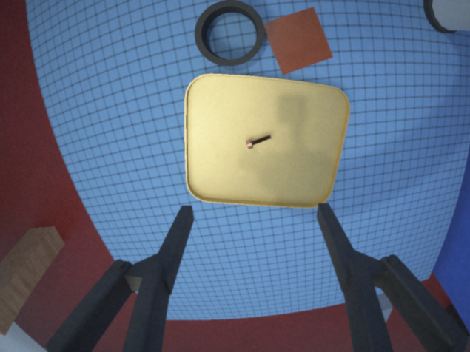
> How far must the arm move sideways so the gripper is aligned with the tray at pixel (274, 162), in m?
0.036 m right
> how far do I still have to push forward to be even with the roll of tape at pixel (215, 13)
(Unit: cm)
26.6 cm
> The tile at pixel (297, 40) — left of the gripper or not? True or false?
false
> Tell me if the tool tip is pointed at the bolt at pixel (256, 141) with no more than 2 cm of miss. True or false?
false
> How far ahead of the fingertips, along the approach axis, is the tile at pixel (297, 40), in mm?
291 mm
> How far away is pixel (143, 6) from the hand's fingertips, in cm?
38.3 cm
